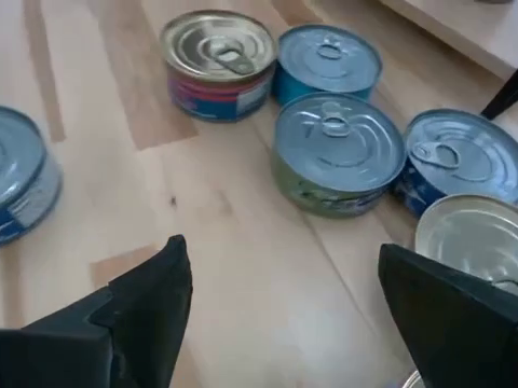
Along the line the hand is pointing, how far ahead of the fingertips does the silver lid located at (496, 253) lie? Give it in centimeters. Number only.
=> 6.0
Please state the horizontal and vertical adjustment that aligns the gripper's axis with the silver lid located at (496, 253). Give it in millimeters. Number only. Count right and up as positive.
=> (111, -34)
